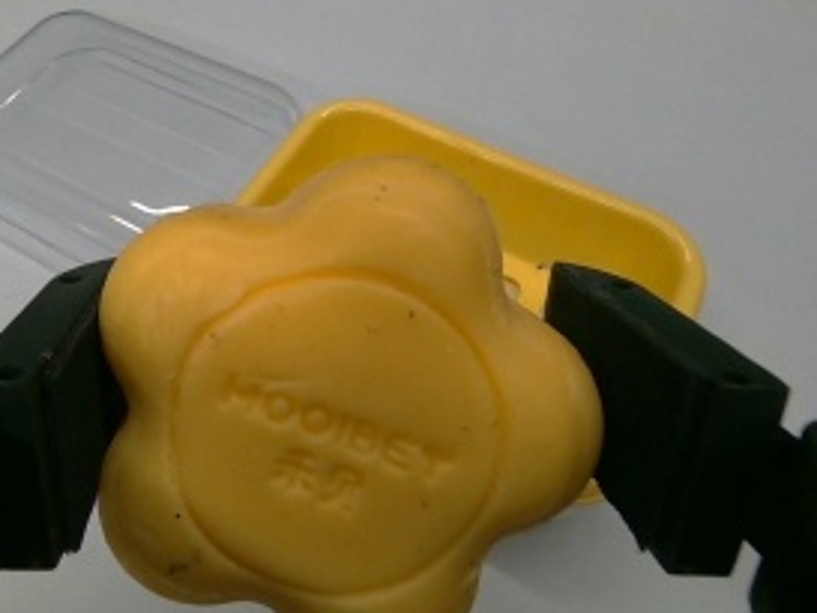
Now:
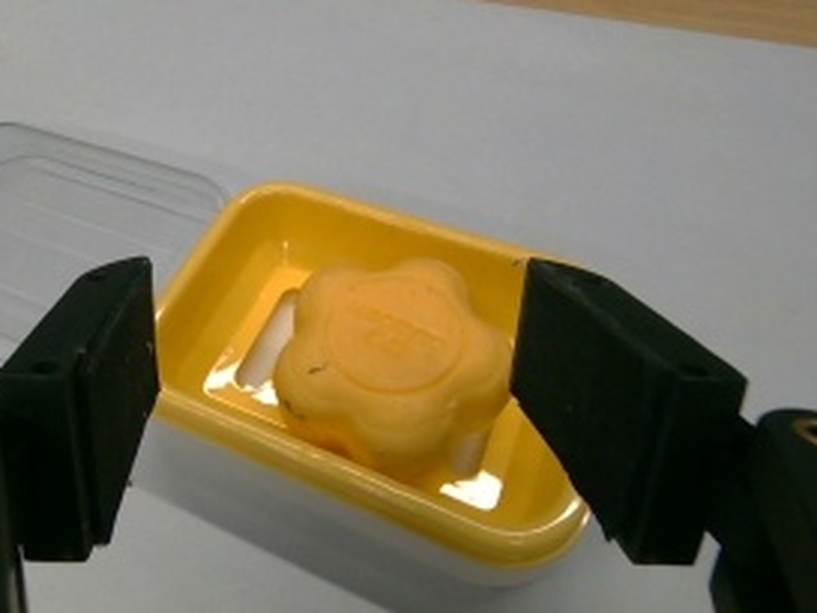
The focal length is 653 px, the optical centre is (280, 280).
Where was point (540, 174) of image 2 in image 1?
[626, 119]
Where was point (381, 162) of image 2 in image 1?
[460, 90]
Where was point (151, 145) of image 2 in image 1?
[222, 49]
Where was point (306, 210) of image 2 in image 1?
[386, 131]
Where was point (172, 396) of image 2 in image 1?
hidden
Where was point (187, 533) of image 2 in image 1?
hidden
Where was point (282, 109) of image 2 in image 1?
[361, 23]
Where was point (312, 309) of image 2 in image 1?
hidden
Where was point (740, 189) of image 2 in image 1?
out of view
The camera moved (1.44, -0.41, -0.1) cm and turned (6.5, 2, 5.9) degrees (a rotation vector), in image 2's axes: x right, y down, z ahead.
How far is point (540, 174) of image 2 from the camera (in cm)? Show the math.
Match in image 1: (626, 119)
Lens distortion: small
Without the rotation = (626, 119) rotated by (-6.5, -2, -5.9) degrees = (576, 166)
Parallax in x = 576 - 540 = 36 px
Pixels from centre = 576 - 280 = 296 px
Depth = (focal length * move right - pixels from centre * move ahead) / parallax = (653 * 1.44 - 296 * (-0.1)) / 36 = (940.32 - (-29.6)) / 36 = 969.92 / 36 = 26.9 cm
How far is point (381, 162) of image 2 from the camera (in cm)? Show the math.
Match in image 1: (460, 90)
Lens distortion: small
Without the rotation = (460, 90) rotated by (-6.5, -2, -5.9) degrees = (415, 154)
Parallax in x = 415 - 381 = 34 px
Pixels from centre = 415 - 280 = 135 px
Depth = (focal length * move right - pixels from centre * move ahead) / parallax = (653 * 1.44 - 135 * (-0.1)) / 34 = (940.32 - (-13.5)) / 34 = 953.82 / 34 = 28.1 cm
